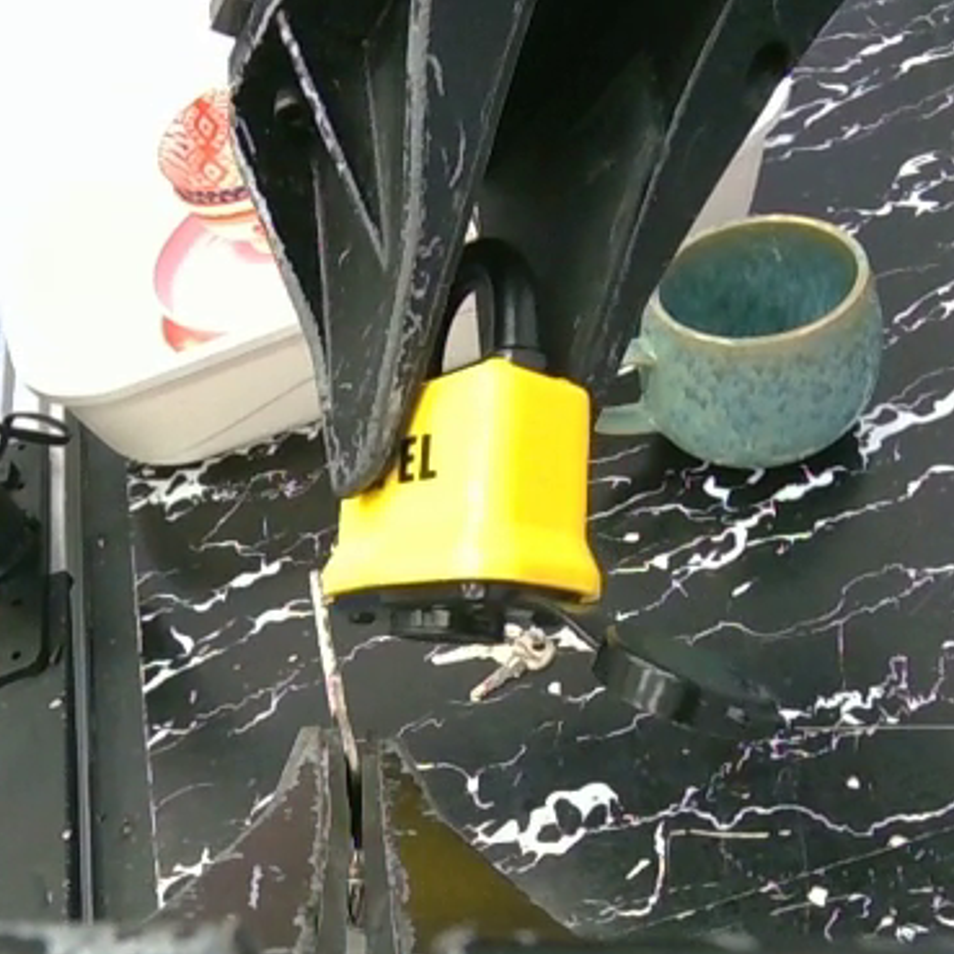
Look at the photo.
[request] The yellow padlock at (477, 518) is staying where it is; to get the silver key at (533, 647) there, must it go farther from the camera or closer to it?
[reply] closer
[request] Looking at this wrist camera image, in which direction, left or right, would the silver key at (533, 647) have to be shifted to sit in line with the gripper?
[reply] left
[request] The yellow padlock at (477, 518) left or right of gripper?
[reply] right
